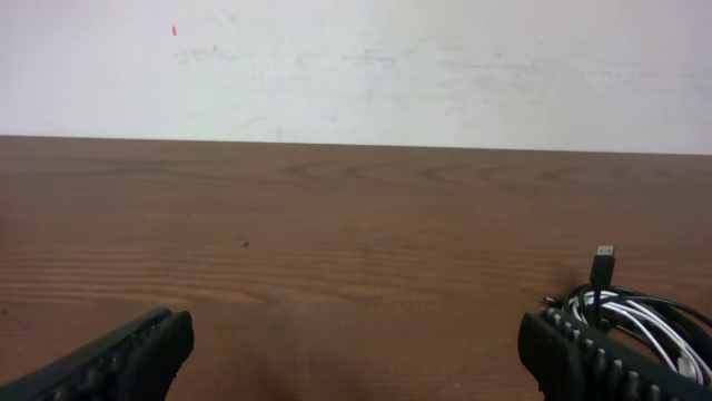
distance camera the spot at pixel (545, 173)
58.2cm
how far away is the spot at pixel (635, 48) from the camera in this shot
58.6cm
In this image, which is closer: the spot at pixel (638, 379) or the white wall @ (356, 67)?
The spot at pixel (638, 379)
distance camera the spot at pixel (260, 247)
37.9cm
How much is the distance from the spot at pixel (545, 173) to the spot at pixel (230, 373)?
53.8cm
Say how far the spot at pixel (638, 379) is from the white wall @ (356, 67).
55.8cm
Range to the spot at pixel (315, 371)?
26.4cm
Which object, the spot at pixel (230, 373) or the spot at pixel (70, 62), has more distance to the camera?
The spot at pixel (70, 62)
